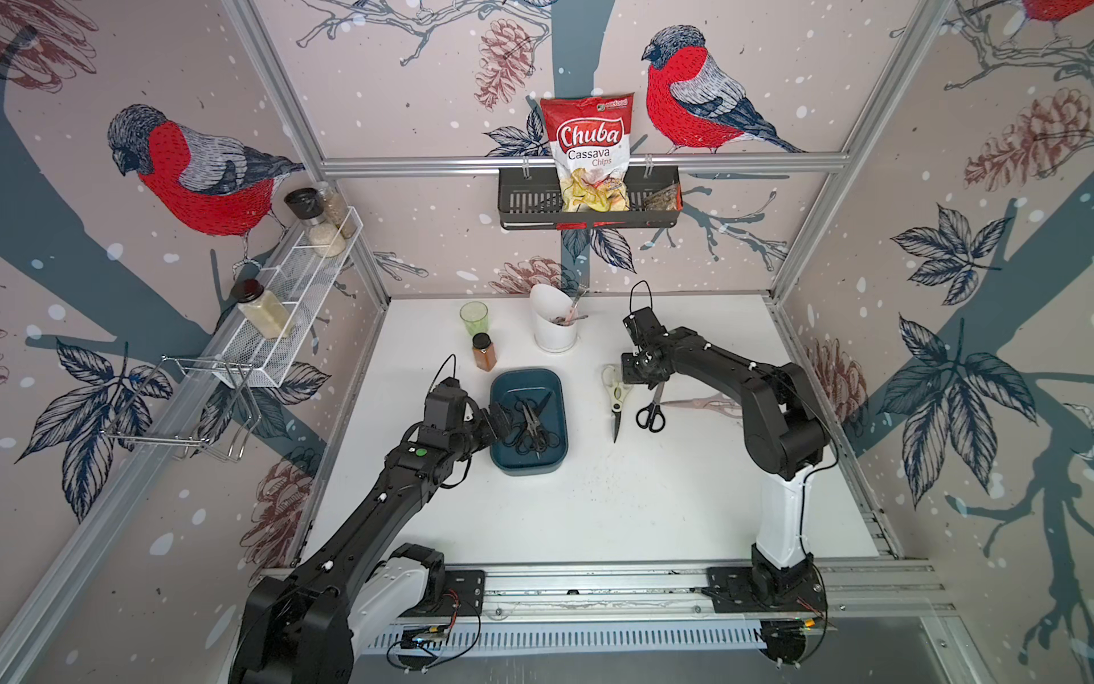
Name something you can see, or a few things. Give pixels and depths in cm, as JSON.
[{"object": "black scissors with steel blades", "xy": [652, 416], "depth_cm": 96.9}, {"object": "black scissors", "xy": [518, 436], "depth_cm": 93.8}, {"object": "small black scissors", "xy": [540, 438], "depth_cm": 92.4}, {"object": "teal storage box", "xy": [537, 441], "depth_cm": 92.3}, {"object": "white utensil holder cup", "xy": [555, 328], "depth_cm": 100.5}, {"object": "green glass cup", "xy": [474, 314], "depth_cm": 110.8}]
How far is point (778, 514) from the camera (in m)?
0.597
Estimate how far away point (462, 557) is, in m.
0.800
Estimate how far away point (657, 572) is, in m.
0.780
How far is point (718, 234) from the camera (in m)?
1.151
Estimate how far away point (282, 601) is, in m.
0.404
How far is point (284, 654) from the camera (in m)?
0.409
